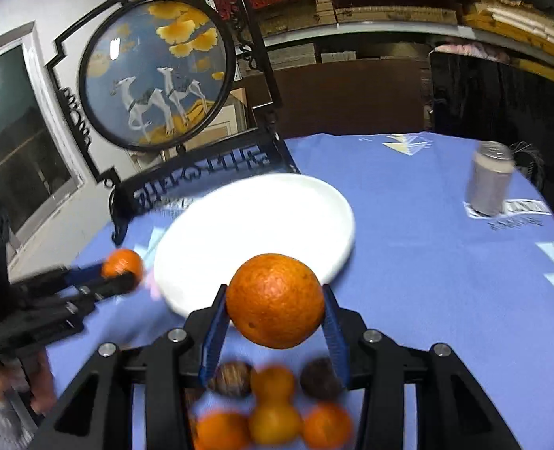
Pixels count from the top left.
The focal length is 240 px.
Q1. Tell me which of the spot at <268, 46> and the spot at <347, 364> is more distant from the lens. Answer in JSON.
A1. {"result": "spot at <268, 46>"}

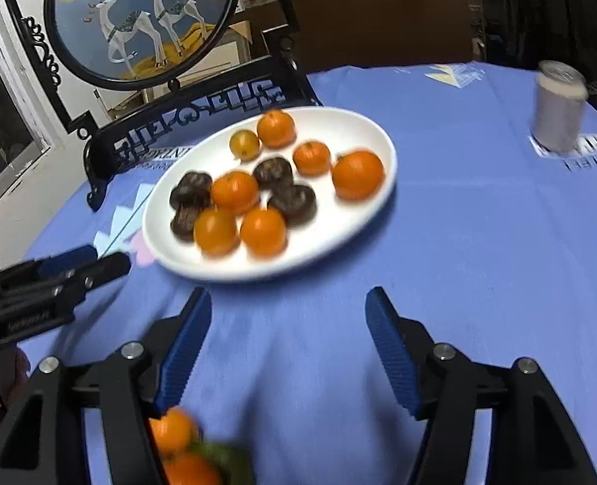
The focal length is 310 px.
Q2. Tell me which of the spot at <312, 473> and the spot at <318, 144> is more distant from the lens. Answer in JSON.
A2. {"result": "spot at <318, 144>"}

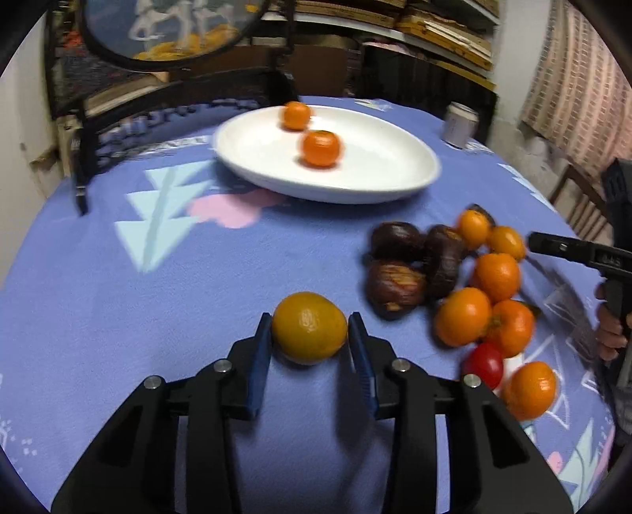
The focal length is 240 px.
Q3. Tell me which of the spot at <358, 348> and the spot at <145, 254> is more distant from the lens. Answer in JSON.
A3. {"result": "spot at <145, 254>"}

